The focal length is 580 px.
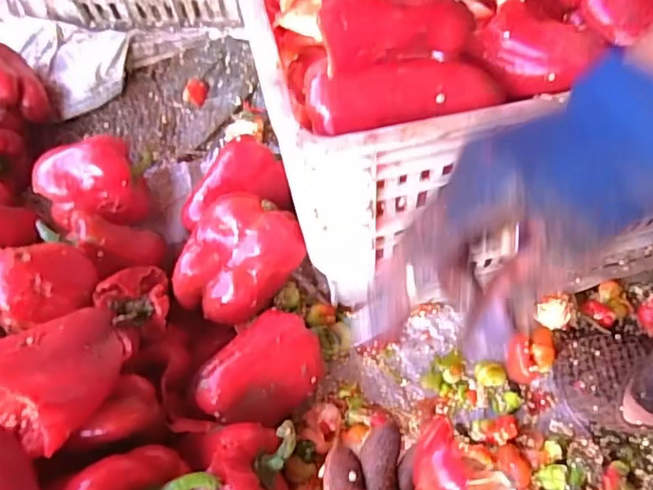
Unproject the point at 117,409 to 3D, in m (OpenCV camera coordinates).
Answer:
(-0.153, 0.123, 0.436)

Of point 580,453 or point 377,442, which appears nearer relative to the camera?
point 377,442

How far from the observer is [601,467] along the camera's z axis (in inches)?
19.56

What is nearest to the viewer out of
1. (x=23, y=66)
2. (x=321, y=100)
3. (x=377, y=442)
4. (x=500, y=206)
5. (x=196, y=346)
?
(x=500, y=206)

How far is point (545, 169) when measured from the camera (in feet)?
0.752

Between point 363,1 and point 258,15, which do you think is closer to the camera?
point 363,1

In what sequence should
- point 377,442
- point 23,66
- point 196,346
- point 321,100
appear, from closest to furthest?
point 377,442 → point 321,100 → point 196,346 → point 23,66

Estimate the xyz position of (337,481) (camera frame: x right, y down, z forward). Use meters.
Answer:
(0.007, 0.134, 0.317)

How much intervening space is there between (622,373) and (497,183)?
382mm

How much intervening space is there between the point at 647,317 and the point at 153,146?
590 millimetres

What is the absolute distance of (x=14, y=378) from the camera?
402 millimetres

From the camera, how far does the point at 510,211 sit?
22.9 cm

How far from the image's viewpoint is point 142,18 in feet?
2.610

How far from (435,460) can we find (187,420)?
0.272 meters

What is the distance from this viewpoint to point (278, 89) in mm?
371

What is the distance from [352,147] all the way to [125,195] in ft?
1.138

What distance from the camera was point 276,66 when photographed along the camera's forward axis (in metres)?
0.378

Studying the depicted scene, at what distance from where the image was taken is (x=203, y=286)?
1.788 feet

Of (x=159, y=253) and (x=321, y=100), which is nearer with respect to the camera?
(x=321, y=100)

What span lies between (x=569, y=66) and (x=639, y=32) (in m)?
0.053

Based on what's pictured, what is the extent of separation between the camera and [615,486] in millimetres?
484

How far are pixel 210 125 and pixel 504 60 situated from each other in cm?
41.5

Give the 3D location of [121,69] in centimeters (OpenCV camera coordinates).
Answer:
(-24.8, -21.3, 75.6)
